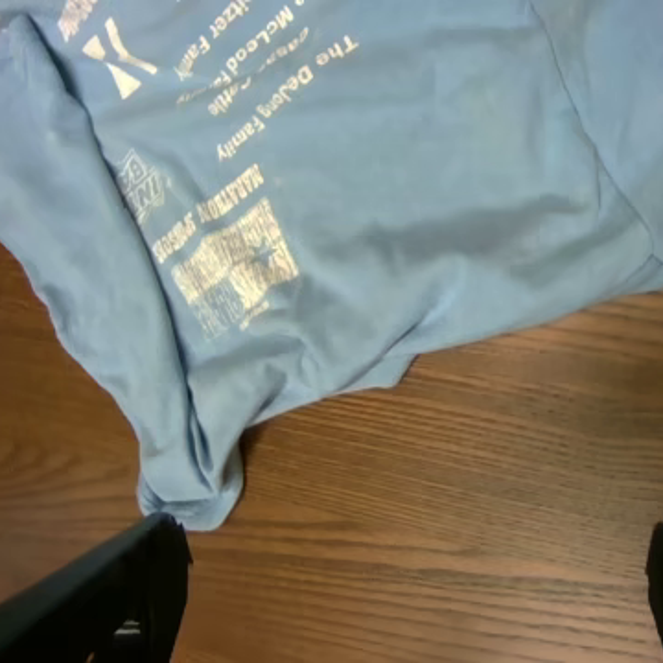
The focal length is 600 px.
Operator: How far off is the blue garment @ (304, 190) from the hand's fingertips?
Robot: 26.8 cm
